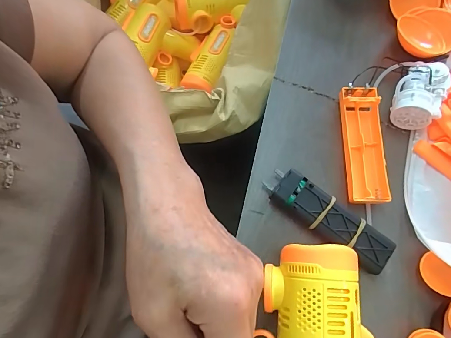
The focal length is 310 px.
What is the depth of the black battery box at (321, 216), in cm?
27.1
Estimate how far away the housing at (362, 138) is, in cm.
29.1
